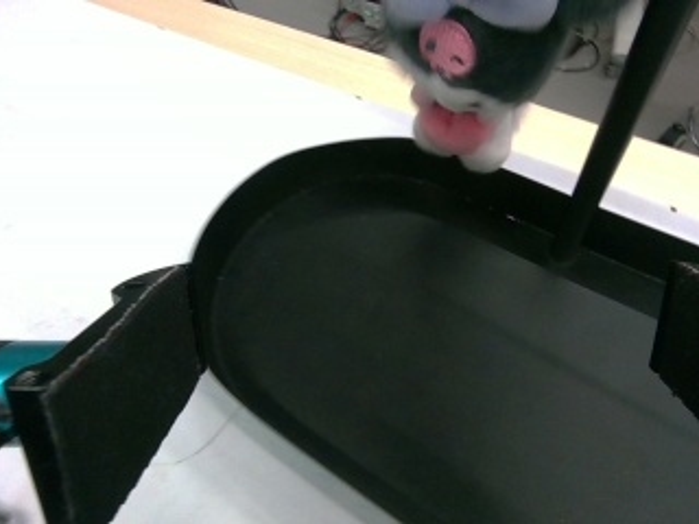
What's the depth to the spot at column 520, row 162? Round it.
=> The camera is 27cm from the spot at column 520, row 162.
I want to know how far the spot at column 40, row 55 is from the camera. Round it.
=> The camera is 39cm from the spot at column 40, row 55.
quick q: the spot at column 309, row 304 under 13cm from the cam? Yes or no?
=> No.
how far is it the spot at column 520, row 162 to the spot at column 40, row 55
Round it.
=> Around 38cm.
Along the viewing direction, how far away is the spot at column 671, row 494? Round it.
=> Maybe 17cm.
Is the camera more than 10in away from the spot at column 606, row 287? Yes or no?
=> No.
